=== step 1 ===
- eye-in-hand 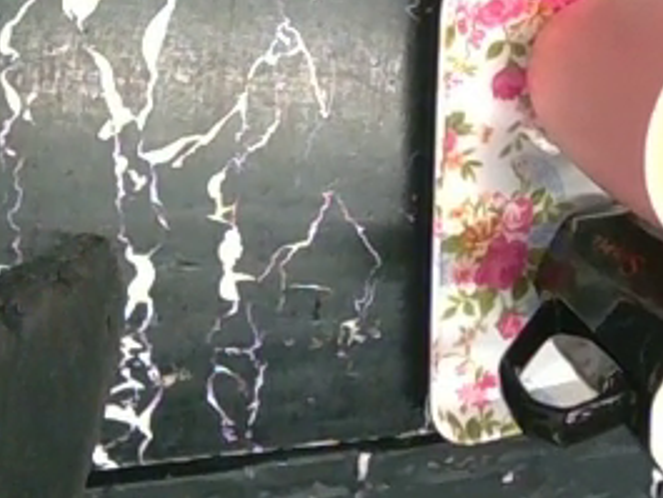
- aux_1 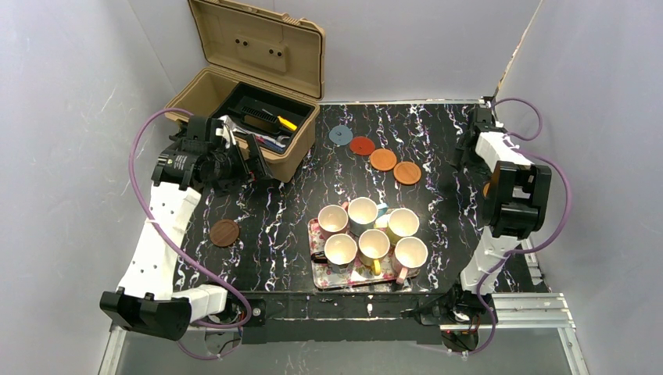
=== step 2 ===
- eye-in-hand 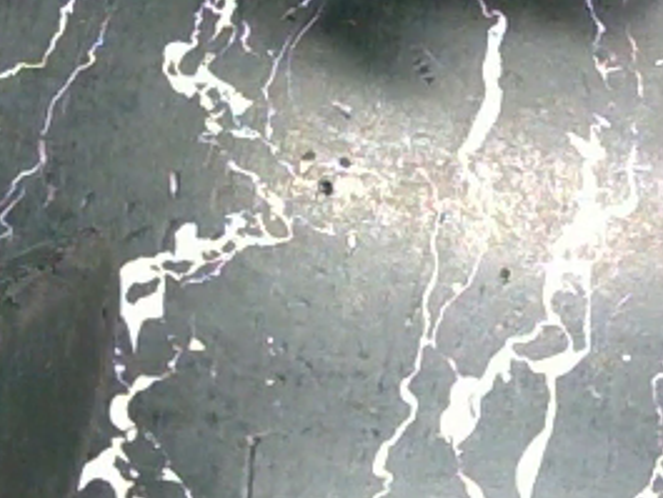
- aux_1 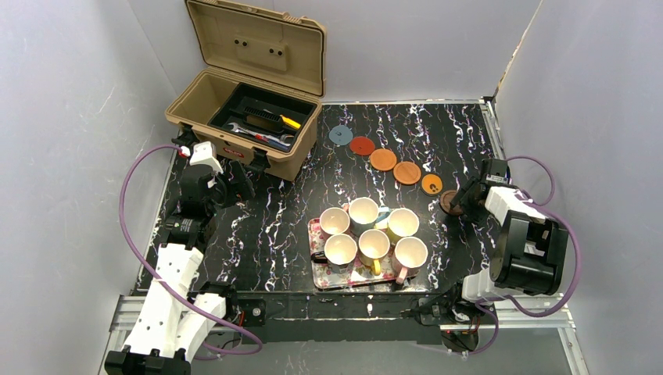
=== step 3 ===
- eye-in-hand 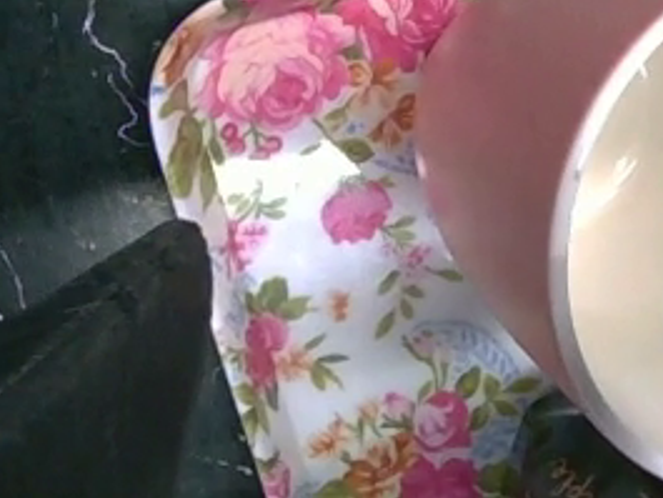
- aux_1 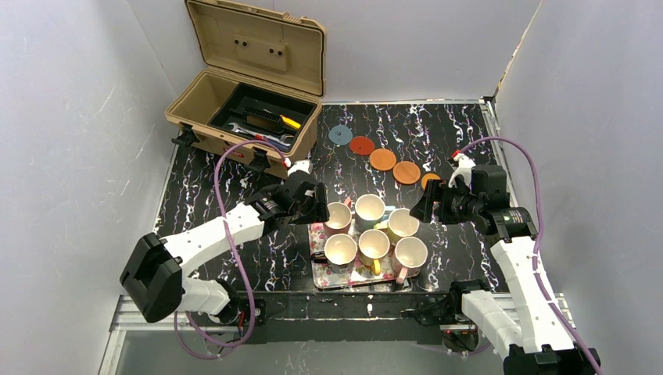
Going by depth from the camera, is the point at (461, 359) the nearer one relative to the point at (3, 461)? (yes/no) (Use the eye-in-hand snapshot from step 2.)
no
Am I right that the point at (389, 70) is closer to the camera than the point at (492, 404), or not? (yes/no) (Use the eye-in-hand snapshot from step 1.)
yes
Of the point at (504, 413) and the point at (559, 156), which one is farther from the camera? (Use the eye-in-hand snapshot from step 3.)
It's the point at (504, 413).
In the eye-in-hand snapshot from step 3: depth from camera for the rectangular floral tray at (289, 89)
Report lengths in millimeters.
I'd estimate 232 mm.
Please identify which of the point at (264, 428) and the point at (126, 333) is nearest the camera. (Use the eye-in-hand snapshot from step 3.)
The point at (126, 333) is closer to the camera.
